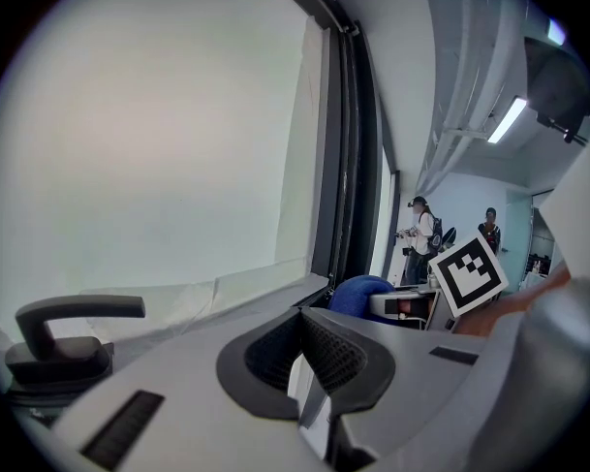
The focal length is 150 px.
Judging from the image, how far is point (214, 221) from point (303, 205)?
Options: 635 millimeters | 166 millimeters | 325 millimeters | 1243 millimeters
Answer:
166 millimeters
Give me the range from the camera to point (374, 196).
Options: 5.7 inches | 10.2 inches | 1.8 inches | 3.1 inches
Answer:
10.2 inches
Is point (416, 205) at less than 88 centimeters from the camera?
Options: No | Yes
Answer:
No
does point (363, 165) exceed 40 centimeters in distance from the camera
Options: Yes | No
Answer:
No
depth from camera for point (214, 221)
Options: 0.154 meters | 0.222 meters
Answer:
0.154 meters
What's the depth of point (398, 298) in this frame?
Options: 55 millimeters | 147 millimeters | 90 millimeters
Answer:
147 millimeters
